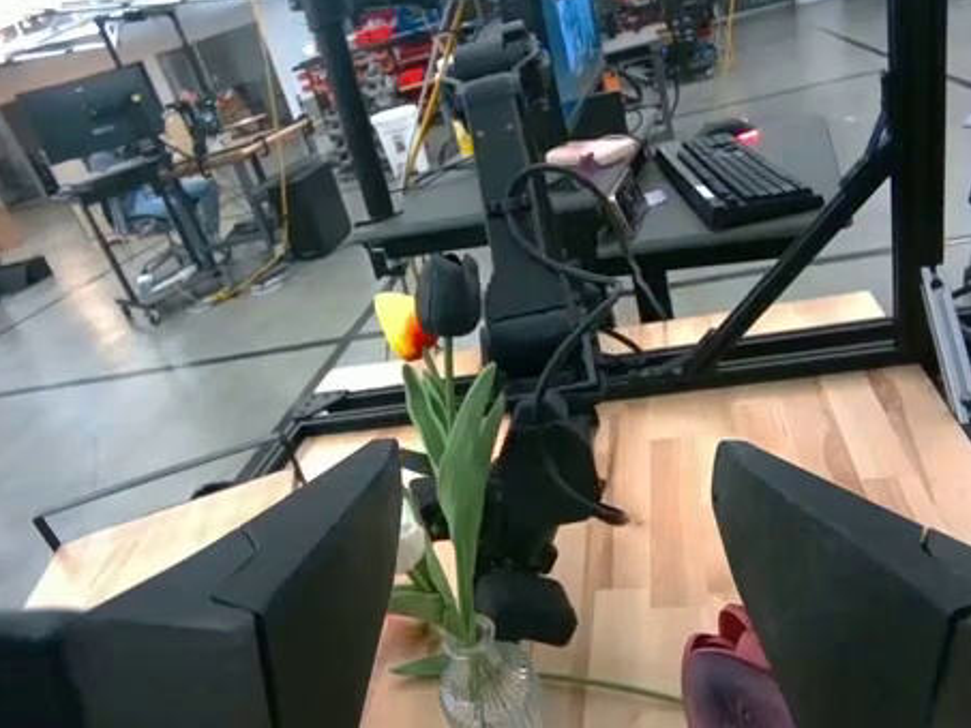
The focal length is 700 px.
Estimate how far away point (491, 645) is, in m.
0.41
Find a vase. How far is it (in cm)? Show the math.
Pixel: (487, 686)
Edge pixels: (444, 671), (534, 671)
Span in pixels = 534 - 444 = 90 px
Real span ~ 5.7 cm
Depth = focal length * real span / span in pixels = 700 * 5.7 / 90 = 44.3 cm
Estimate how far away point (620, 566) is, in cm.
60.8
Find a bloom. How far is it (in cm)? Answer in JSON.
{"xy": [412, 341], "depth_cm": 42.4}
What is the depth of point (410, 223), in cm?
121.9
